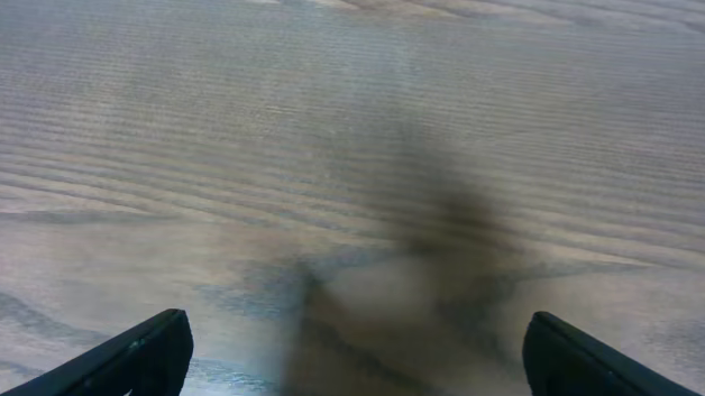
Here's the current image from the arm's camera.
Distance of point [241, 324] from the lens? 175 mm from the camera.
which of point [43, 228] and point [147, 104] does the camera see from farther away Farther: point [147, 104]
What distance is point [641, 33] from the camera at? Somewhere near 258 mm.
